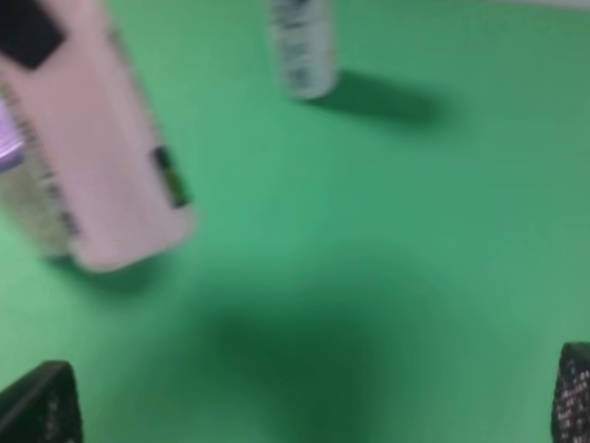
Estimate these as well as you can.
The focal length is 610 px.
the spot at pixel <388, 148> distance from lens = 487 millimeters
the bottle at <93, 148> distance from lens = 242 millimeters
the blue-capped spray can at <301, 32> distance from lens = 455 millimeters
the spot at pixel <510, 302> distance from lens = 397 millimeters
